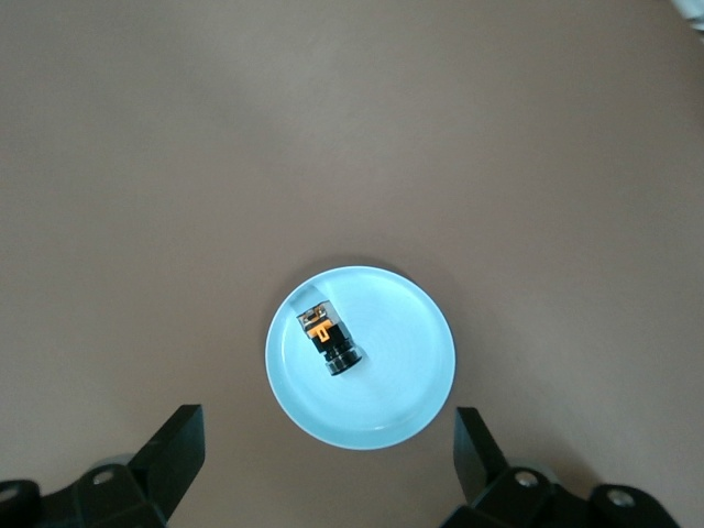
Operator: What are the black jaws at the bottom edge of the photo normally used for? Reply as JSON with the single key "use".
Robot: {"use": "gripping and holding objects"}
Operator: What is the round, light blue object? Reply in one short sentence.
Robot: It is a shallow plate or dish.
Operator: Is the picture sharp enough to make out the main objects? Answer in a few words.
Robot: Yes, reasonably sharp.
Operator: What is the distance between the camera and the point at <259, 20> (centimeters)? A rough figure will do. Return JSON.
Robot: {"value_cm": 40}
